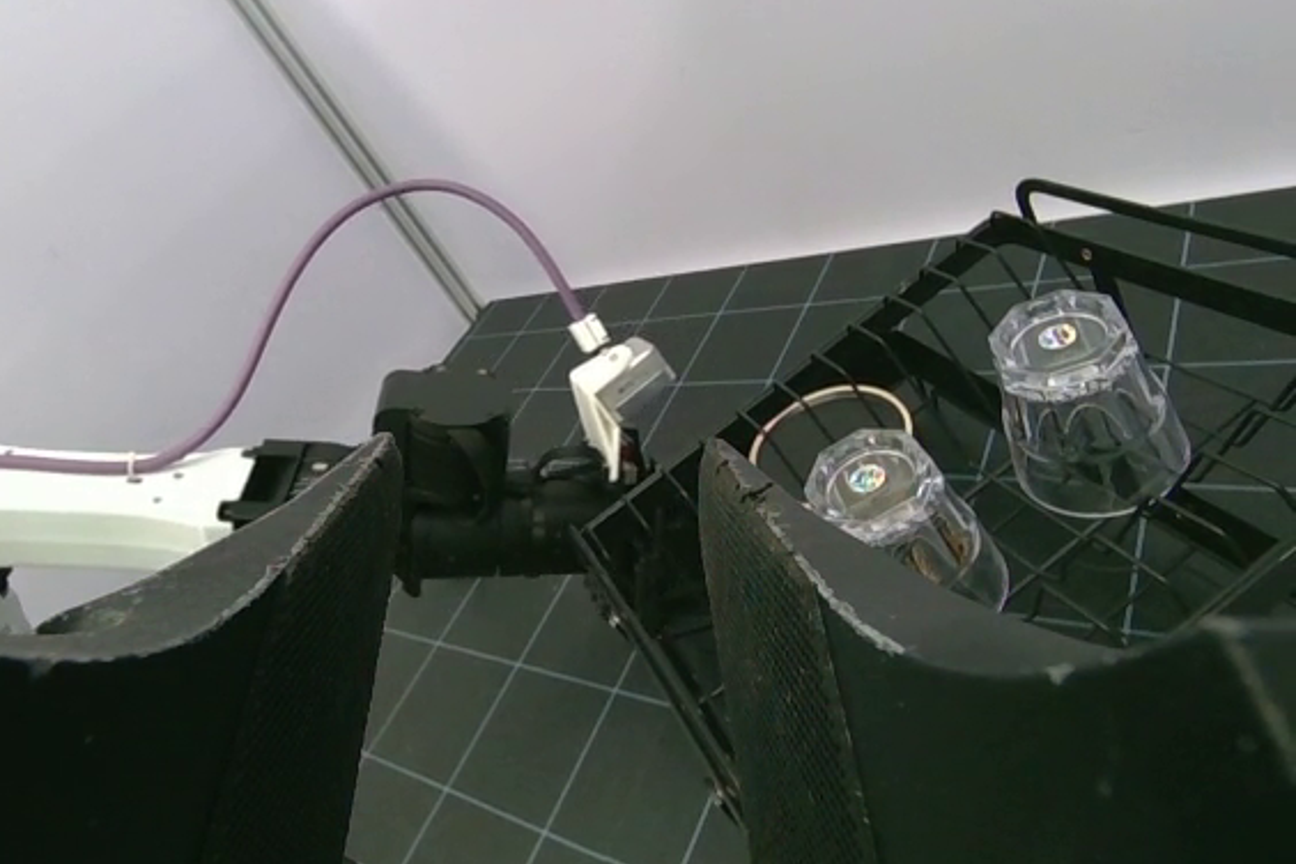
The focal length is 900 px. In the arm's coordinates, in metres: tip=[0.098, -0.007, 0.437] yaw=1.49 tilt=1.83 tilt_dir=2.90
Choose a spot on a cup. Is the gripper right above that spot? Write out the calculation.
Cup: at (1099, 444)
Spot straight below the gripper: below the picture
Gap right in the picture ≈ 0.116 m
Gap up in the picture ≈ 0.148 m
Picture right, in the arm's axes = (cos(yaw), sin(yaw)) = (cos(1.49), sin(1.49)) = (0.081, 0.997)
Picture up, in the arm's axes = (-sin(yaw), cos(yaw)) = (-0.997, 0.081)
Move = gap right × picture right + gap up × picture up = 0.116 × (0.081, 0.997) + 0.148 × (-0.997, 0.081) = (-0.138, 0.128) m
New position = tip + move = (0.098, -0.007) + (-0.138, 0.128) = (-0.040, 0.121) m
Length of the move = √((-0.138)² + 0.128²) = 0.188 m
Lined up (within 0.02 m)? 0.188 ≥ 0.02, so no
